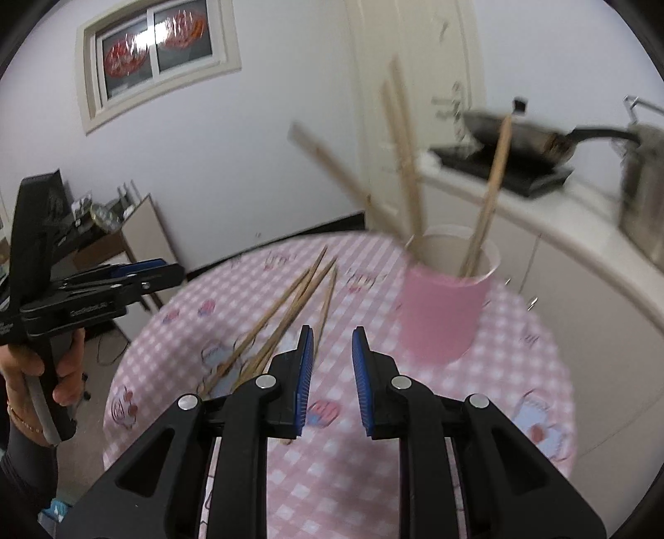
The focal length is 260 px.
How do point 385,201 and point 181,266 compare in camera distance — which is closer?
point 181,266

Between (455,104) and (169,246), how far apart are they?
1660 millimetres

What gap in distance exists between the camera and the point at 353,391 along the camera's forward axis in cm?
22.1

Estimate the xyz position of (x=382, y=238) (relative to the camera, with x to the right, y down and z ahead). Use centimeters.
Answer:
(8.8, -5.6, 43.3)

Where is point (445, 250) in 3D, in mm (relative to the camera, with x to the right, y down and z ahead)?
(110, -19, 230)

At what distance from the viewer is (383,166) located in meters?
1.454

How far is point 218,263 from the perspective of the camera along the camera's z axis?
5.384 feet

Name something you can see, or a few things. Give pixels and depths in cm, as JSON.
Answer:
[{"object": "cloth", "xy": [332, 477], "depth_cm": 15.4}]

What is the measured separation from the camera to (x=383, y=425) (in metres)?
0.065

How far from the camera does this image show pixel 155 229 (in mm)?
1158

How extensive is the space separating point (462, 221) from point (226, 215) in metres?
1.416

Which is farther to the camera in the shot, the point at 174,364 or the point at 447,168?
the point at 447,168

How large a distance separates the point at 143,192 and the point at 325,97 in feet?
4.121

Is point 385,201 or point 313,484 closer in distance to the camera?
point 313,484

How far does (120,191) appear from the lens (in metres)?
1.016

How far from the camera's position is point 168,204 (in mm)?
1294

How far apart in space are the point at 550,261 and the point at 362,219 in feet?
5.439

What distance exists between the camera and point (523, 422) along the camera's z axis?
5.94 inches
